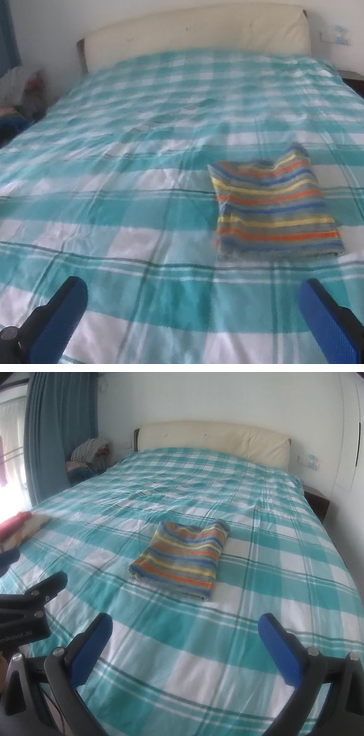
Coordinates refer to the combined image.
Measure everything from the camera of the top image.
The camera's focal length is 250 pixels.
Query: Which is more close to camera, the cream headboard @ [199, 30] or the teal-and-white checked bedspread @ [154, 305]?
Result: The teal-and-white checked bedspread.
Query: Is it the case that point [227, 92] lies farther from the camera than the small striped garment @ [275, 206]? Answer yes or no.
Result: Yes.
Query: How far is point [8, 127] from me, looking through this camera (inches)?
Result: About 67.1 inches.
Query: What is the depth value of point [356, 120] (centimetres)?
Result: About 65.3 centimetres.
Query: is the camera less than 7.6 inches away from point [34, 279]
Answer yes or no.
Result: No.
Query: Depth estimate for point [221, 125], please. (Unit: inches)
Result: About 29.3 inches.
